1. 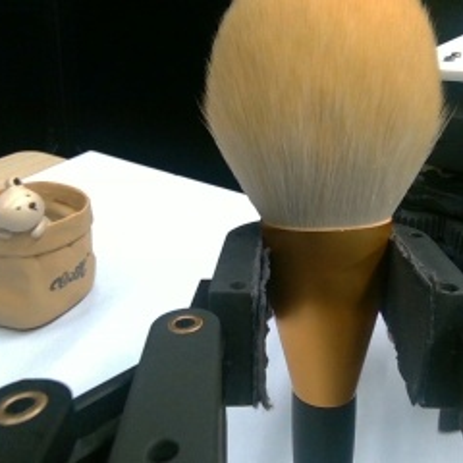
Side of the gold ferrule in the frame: right.
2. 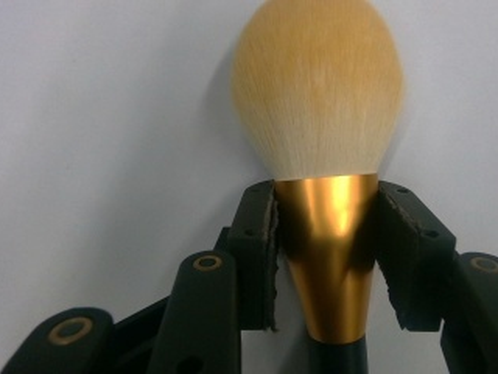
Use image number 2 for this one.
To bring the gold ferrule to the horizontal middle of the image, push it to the left.
